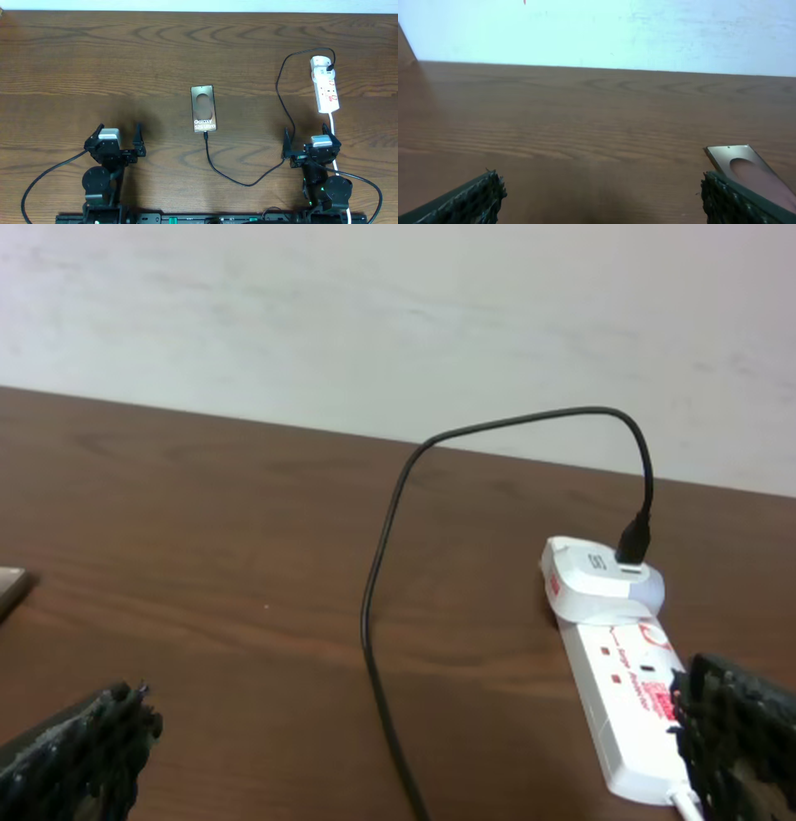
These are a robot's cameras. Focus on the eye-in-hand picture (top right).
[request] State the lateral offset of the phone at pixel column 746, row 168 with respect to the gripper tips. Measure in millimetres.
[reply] 219 millimetres right or so.
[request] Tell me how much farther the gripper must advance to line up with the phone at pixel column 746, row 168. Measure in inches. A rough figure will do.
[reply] Approximately 6 inches.
